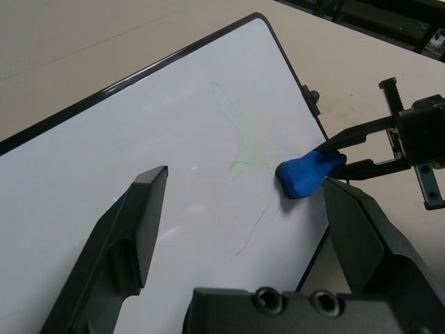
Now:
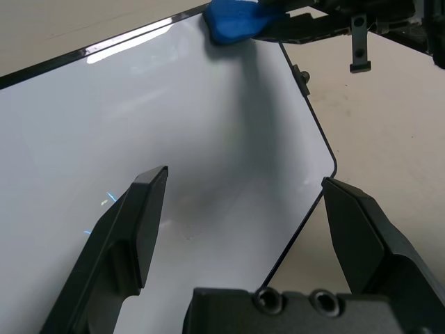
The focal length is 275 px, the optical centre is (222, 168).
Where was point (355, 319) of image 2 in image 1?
on the gripper
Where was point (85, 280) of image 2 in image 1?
on the gripper
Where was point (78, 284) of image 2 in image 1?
on the gripper
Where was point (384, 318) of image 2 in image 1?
on the gripper
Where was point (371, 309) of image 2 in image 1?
on the gripper
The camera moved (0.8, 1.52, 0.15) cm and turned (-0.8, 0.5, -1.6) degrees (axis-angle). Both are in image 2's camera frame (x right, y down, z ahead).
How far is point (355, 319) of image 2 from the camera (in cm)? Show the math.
Match in image 1: it moves with the camera, so can't triangulate
Depth by eye ~ 5.6 cm
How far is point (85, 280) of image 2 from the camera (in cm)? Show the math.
Match in image 1: it moves with the camera, so can't triangulate
Depth by eye ~ 6.5 cm
